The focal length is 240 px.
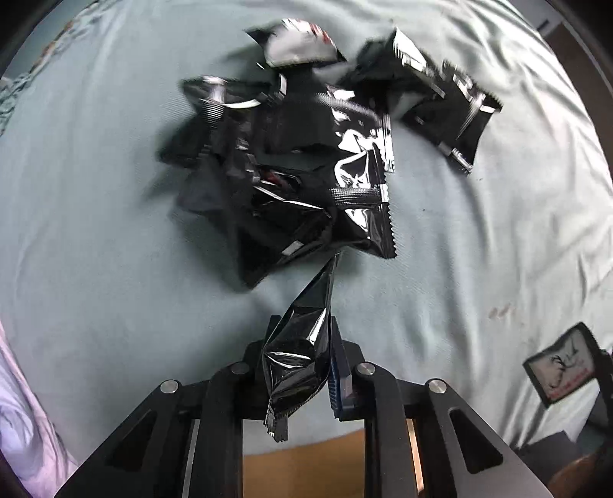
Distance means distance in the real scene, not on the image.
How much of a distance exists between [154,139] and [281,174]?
0.110m

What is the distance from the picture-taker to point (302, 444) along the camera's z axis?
5.60 inches

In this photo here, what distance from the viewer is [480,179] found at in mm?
125

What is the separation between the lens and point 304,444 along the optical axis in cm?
14.2

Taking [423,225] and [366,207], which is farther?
[423,225]

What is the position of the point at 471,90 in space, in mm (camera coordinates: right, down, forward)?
(116, -118, 99)

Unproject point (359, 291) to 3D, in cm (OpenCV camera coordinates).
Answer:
(3.2, 1.7, 13.4)

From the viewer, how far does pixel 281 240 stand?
105mm

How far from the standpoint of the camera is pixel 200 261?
133 millimetres

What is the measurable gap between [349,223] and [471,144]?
10.8cm

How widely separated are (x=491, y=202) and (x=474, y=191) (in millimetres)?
18

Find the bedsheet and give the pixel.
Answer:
(96, 230)

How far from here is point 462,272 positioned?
0.132m

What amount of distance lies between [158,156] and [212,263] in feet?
0.281

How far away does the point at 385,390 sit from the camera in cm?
6.2

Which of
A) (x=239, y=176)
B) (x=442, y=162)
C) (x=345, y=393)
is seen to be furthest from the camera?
(x=442, y=162)

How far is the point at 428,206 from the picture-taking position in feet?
0.422
